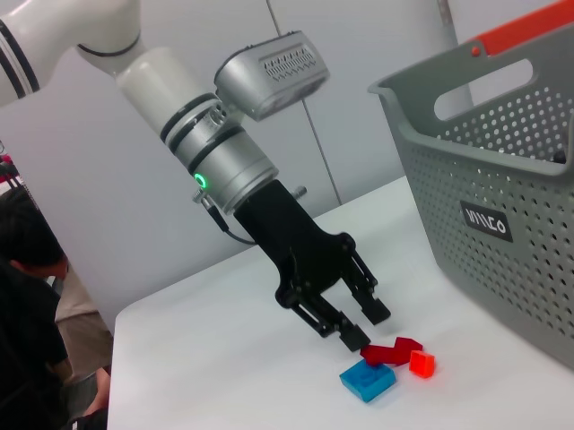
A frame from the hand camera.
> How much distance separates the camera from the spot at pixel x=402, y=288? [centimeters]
approx. 54.9 cm
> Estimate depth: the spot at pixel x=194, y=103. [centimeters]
approx. 43.5 cm
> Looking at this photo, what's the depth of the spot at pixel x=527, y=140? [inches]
approx. 22.6 in
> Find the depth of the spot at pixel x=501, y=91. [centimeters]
approx. 80.6 cm
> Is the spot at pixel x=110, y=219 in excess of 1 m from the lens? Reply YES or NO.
NO
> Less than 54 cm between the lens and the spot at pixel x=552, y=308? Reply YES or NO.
YES
